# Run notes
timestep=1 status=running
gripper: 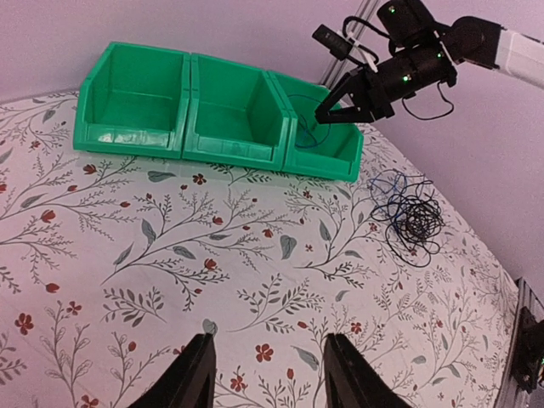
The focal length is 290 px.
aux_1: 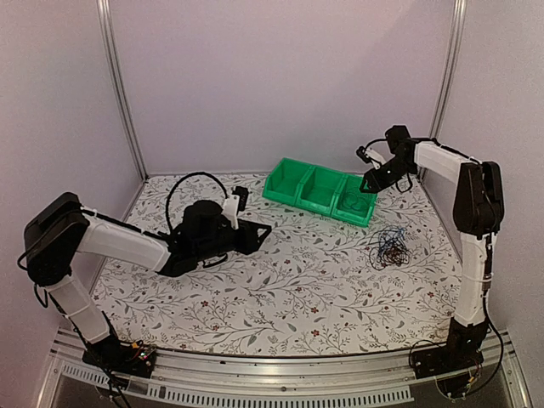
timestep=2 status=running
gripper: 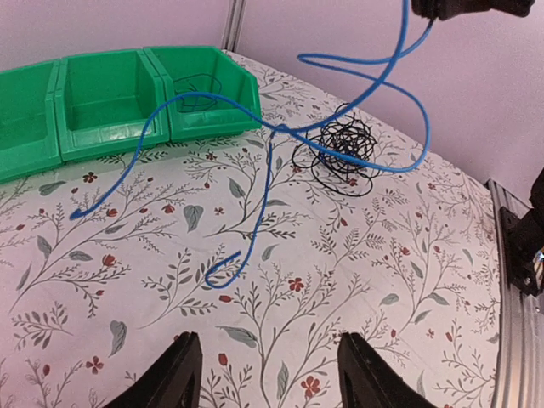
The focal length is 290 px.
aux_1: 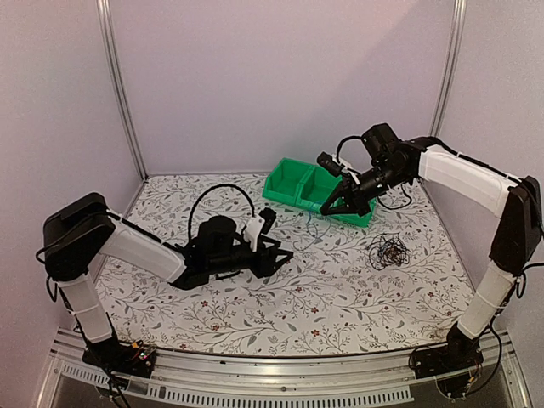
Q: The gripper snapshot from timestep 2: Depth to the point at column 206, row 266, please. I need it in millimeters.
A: ~233 millimetres
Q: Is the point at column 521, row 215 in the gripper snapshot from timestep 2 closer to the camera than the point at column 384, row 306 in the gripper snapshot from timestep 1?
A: no
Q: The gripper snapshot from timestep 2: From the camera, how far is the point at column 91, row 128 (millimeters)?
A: ~253 millimetres
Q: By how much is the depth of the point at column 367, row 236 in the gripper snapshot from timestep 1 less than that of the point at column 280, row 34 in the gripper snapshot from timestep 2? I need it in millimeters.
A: 261 millimetres
